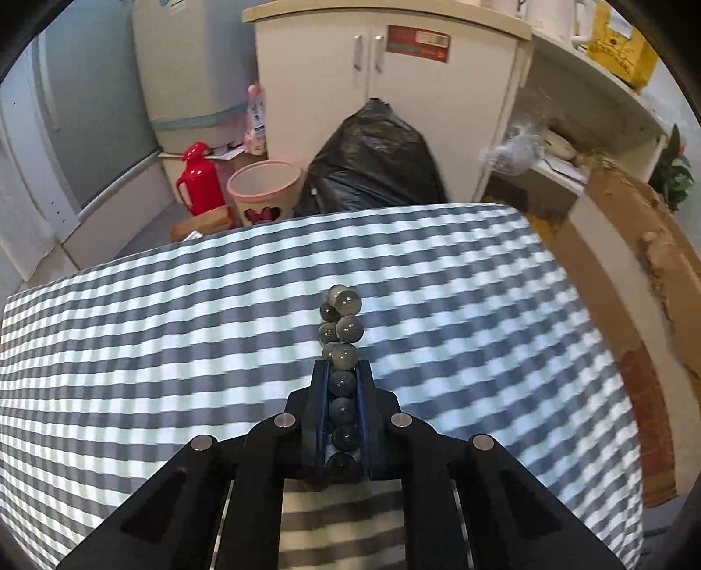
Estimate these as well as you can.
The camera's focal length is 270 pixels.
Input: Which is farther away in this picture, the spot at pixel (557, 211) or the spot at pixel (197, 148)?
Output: the spot at pixel (557, 211)
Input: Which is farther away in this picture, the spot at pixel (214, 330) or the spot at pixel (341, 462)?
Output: the spot at pixel (214, 330)
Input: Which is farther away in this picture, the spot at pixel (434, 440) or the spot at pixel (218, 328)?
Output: the spot at pixel (218, 328)
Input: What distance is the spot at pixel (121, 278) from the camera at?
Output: 16.0 cm
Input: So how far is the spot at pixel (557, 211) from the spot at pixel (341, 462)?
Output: 122.5 cm
